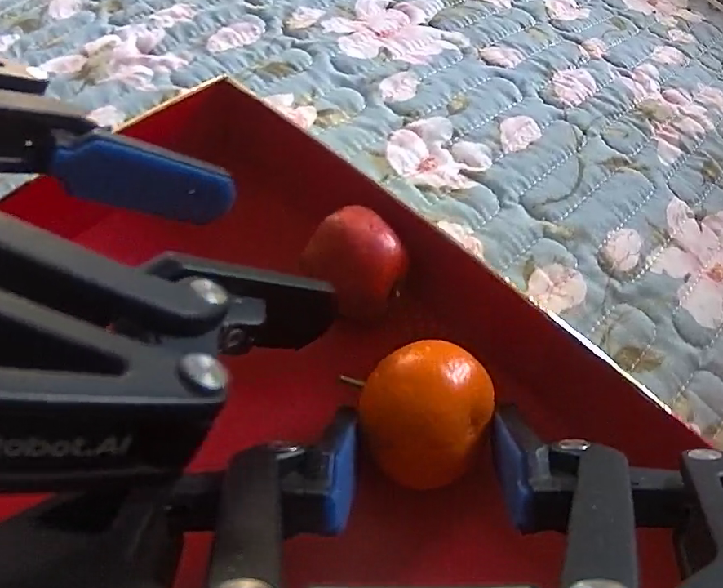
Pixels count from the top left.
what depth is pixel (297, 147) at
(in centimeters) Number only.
20.5

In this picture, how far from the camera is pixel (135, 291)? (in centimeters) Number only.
9.4

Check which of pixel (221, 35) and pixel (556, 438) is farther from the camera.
pixel (221, 35)

